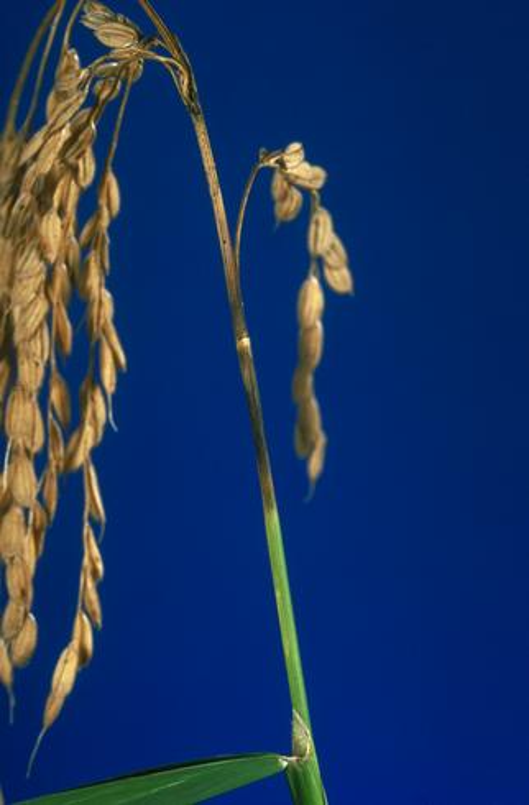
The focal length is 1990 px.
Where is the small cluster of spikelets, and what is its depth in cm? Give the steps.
Location: (311, 291)
Edge pixels: (298, 143), (311, 488)
Apparent size = √((311 - 298)² + (488 - 143)²) = 345 px
Physical size ≈ 4.7 cm
Distance = focal length × physical size / apparent size = 1990 × 4.7 / 345 = 27.1 cm
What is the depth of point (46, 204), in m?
0.288
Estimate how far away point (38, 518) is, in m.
0.297
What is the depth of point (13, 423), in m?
0.290
